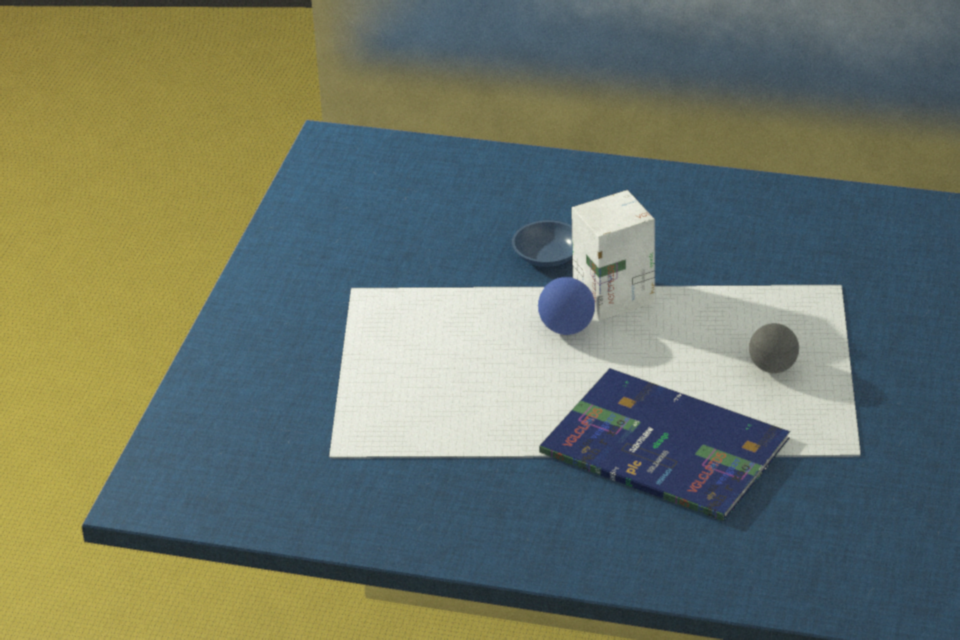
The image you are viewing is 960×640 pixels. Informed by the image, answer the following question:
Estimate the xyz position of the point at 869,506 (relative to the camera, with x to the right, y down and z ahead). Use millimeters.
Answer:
(414, 198, 2807)

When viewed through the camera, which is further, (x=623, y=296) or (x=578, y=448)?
(x=623, y=296)

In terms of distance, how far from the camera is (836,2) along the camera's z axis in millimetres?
3239

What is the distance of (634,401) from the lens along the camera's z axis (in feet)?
9.645

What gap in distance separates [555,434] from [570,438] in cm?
1.8

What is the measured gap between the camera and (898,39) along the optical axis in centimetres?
324.9

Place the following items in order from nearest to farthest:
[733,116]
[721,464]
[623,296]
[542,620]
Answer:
[721,464] < [623,296] < [733,116] < [542,620]

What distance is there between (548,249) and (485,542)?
520 millimetres

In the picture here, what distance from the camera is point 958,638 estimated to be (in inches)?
104.18

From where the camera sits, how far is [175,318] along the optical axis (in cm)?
467.5

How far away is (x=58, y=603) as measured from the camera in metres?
4.109

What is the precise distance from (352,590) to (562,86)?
1044 millimetres

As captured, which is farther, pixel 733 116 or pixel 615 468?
pixel 733 116

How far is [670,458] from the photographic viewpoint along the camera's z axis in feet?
9.386

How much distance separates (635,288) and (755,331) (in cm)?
16.8

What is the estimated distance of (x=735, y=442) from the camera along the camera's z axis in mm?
2878

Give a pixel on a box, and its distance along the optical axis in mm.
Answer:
(614, 253), 3024 mm

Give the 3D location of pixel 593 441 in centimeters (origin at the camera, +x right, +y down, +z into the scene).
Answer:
(12.4, 13.3, 288.8)
